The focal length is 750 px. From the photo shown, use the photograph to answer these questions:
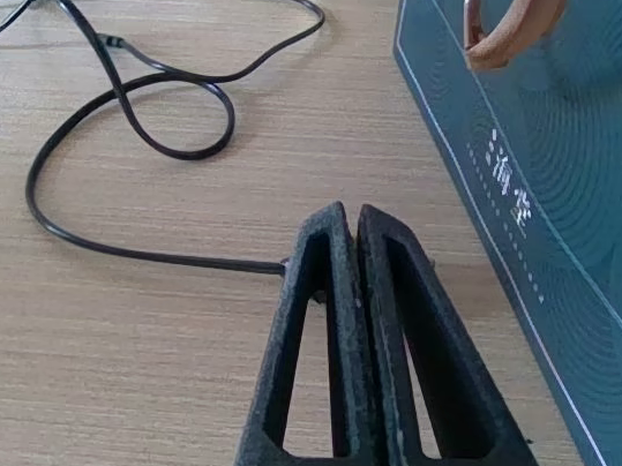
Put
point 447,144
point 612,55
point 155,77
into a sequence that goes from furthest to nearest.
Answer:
point 155,77 → point 447,144 → point 612,55

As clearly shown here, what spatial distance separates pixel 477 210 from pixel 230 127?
0.121 metres

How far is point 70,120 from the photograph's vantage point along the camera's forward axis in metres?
0.348

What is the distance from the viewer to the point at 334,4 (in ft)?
1.425

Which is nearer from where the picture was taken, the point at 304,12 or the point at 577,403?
the point at 577,403

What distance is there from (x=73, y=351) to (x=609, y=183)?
7.09 inches

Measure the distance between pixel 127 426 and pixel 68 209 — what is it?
0.112 meters

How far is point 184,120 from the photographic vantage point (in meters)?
0.353

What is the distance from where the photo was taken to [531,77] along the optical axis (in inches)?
8.92

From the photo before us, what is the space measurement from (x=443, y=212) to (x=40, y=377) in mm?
167

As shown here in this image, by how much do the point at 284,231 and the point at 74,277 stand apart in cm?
8.4

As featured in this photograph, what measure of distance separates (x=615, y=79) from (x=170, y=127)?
216mm

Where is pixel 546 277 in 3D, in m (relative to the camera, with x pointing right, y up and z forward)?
(0.075, -0.014, 0.237)

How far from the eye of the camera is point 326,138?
34.3 cm

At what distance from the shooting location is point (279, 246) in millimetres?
293

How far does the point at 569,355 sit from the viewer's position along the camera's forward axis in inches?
8.98

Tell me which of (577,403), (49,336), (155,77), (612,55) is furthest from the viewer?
(155,77)

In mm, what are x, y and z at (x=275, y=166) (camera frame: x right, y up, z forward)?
(-16, 29, 329)

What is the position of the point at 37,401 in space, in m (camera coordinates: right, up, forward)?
(-0.090, -0.056, 0.241)

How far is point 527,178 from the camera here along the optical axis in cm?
23.8

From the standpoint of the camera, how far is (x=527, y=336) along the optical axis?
25.6 centimetres

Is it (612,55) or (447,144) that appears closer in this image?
(612,55)
